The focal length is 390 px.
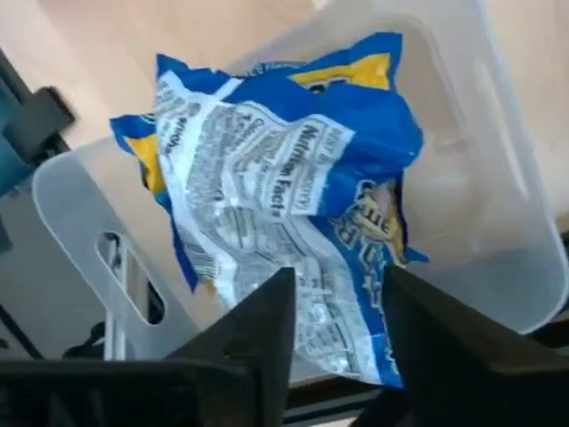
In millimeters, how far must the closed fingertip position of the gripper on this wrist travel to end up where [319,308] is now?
37

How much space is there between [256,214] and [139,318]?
6.67 inches

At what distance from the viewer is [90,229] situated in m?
0.273

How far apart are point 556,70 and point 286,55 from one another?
12.7cm

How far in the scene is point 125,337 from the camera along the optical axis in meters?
0.246

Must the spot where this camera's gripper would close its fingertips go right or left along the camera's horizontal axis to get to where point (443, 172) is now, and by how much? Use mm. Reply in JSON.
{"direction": "right", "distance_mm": 68}

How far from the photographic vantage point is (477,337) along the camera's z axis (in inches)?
2.48

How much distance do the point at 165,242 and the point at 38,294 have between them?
1.499 meters

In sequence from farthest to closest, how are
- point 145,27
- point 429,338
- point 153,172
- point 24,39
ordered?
point 24,39, point 145,27, point 153,172, point 429,338

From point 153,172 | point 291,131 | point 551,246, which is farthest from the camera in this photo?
point 551,246

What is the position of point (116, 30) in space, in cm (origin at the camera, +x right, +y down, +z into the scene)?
(-9.5, -10.4, 22.0)

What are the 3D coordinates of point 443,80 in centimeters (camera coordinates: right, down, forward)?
(7.7, -6.4, 18.1)

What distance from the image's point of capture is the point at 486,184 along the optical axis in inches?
7.59

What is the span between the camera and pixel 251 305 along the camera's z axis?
78mm

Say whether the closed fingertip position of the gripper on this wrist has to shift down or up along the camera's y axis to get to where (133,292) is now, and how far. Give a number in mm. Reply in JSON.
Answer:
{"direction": "down", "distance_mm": 35}

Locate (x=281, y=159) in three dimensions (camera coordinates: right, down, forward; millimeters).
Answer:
(-1, -17, 125)

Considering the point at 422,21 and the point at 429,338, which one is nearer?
the point at 429,338

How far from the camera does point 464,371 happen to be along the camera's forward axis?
6.1cm

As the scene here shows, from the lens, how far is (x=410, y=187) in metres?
0.205

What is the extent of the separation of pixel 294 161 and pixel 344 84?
3.0 cm

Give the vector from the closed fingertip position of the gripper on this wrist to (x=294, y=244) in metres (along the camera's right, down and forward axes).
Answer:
(-0.011, -0.008, 0.025)

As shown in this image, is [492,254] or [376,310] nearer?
[376,310]

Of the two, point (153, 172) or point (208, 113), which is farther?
point (153, 172)

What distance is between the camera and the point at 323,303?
141 mm

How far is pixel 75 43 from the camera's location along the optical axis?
23.1cm

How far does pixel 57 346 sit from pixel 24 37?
5.439 ft

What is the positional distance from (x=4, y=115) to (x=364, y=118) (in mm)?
520
